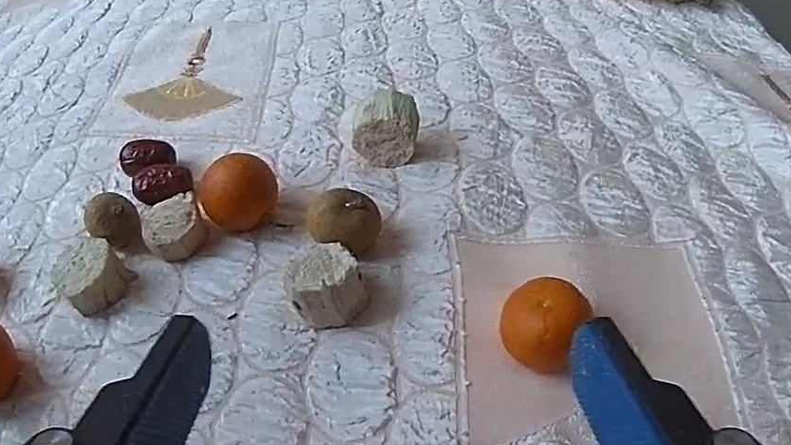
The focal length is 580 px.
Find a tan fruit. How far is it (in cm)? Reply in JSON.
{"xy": [343, 214], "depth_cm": 21.9}
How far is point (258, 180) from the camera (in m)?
0.230
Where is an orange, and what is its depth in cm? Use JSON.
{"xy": [541, 311], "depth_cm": 17.9}
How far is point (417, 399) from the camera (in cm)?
18.2
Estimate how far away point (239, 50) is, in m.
0.360
